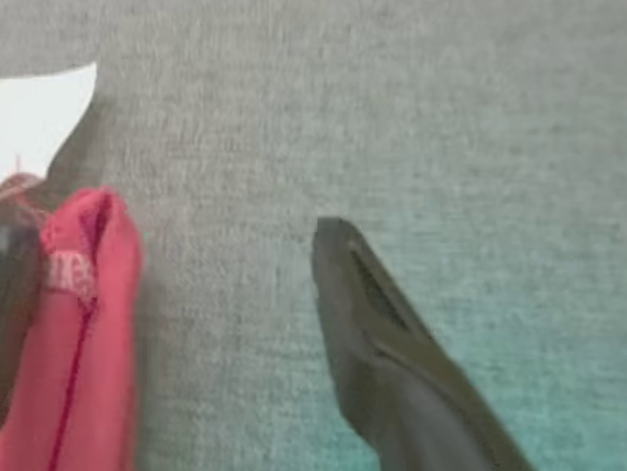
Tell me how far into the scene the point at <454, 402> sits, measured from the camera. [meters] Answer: about 0.078 m
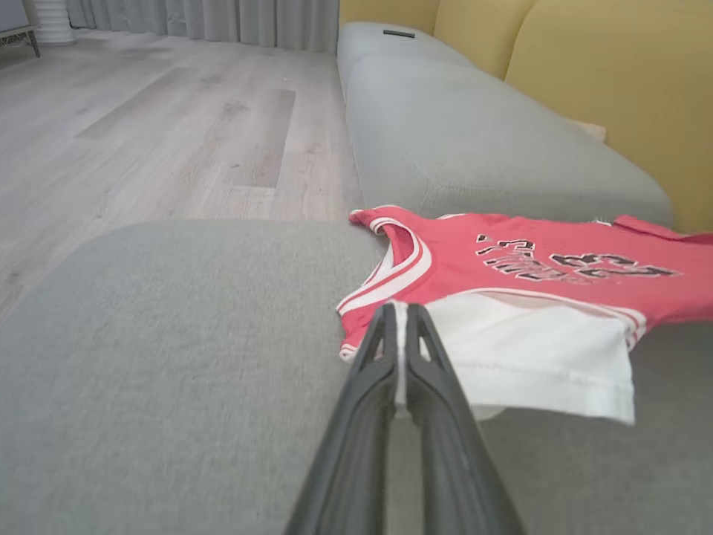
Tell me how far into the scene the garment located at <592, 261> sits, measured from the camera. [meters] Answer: about 0.315 m
